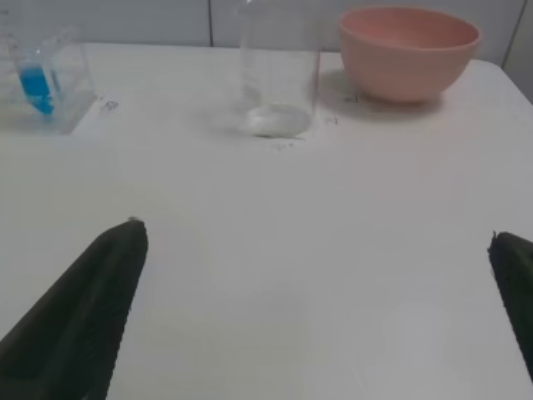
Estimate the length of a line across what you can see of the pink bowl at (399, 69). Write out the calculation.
True size ≈ 12.6 cm
Opposite edges: (342, 55), (472, 55)
Size in the image = 472 - 342 = 130 px
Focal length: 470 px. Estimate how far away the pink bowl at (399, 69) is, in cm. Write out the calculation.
Depth = focal length * true size / size in the image = 470 * 12.6 / 130 = 45.6 cm
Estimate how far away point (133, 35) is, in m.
0.62
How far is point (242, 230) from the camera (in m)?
0.34
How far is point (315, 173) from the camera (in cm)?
40.2
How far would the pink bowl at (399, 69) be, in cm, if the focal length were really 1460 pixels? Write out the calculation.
Depth = focal length * true size / size in the image = 1460 * 12.6 / 130 = 141.5 cm
